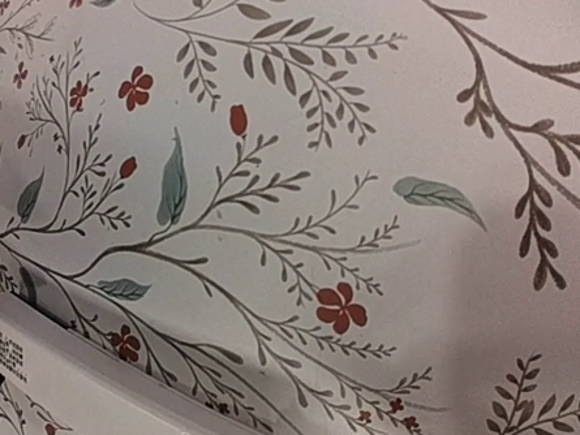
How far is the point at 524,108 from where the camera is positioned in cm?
9.5

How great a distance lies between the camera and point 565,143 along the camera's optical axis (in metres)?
0.09

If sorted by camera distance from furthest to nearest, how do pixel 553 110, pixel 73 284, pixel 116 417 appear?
pixel 73 284 > pixel 116 417 > pixel 553 110

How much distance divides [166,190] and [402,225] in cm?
7.8

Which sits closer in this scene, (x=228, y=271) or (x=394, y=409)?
(x=394, y=409)

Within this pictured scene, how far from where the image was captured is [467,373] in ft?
0.34

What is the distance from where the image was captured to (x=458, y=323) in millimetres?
104

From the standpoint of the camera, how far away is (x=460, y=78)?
10.2 centimetres

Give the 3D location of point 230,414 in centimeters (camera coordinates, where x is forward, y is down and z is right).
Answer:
(13.5, 6.5, -1.9)

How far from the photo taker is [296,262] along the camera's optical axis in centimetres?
12.4

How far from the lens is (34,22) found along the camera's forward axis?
185mm

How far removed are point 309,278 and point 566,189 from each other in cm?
7.1

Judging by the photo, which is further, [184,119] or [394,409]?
[184,119]

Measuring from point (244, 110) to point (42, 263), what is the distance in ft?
0.41

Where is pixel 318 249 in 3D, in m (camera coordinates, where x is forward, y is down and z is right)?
(0.121, 0.009, 0.008)

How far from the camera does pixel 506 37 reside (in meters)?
0.10

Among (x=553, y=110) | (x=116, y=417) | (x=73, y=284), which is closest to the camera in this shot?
(x=553, y=110)

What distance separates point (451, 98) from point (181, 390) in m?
0.13

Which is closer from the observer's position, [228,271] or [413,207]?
[413,207]

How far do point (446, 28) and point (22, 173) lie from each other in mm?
191

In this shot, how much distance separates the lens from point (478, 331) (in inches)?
3.99

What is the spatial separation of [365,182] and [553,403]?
76 mm

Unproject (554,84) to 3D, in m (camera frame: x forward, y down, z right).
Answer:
(0.091, -0.032, 0.064)
